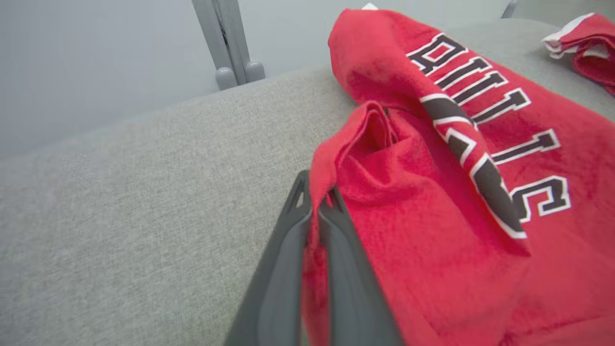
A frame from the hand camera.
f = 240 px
The red fabric @ (432, 216) is how far from the camera? roughly 0.12 m
For my depth test, please say which of pixel (170, 80) and pixel (145, 309) is the farther object. pixel (170, 80)
Where along the depth axis is pixel (453, 110), counting from the camera? roughly 0.13 m
Next: depth of pixel (120, 67) minus depth of pixel (177, 117). roughly 0.18 m
please estimate depth for pixel (226, 216) roughly 0.15 m
